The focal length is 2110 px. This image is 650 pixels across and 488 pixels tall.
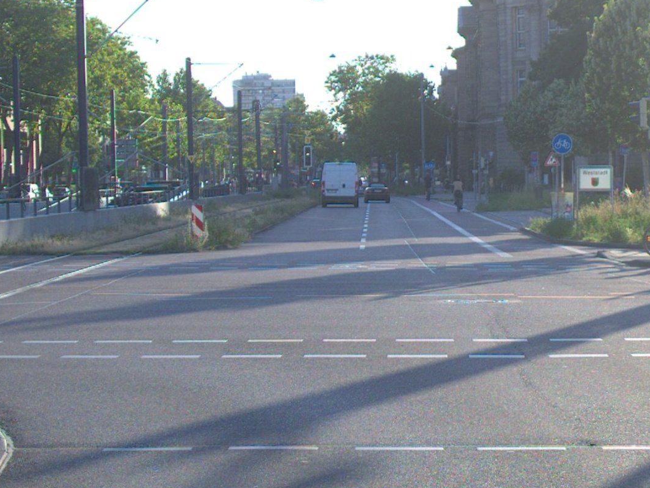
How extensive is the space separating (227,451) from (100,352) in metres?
7.15

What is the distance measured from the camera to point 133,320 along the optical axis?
23.1m

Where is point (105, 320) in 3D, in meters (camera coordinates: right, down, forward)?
(-2.38, 0.83, 23.05)

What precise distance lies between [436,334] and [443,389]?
541cm

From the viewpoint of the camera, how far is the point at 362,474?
11077 mm

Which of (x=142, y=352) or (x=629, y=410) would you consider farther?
(x=142, y=352)

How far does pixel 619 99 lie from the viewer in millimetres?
69341

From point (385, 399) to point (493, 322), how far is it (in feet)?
25.8

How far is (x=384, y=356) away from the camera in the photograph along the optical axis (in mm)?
18284

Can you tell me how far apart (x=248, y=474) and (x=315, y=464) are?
0.46 metres

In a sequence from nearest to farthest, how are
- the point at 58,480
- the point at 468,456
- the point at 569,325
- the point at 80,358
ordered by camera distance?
the point at 58,480, the point at 468,456, the point at 80,358, the point at 569,325

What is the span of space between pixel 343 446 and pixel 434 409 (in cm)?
204

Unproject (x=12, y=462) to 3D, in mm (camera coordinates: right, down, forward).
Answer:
(-1680, 1166, 11470)

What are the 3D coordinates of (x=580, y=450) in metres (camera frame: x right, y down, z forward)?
(1.44, 1.16, 11.91)

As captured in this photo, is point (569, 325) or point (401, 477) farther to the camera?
point (569, 325)

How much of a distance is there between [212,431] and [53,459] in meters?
1.48

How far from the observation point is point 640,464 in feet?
37.2

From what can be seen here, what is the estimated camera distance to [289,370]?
1701cm

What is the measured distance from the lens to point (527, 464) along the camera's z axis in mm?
11463

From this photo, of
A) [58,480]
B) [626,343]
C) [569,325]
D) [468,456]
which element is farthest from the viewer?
[569,325]

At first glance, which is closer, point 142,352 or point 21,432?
point 21,432

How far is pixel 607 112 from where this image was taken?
69946 mm

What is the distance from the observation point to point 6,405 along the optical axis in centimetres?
1456
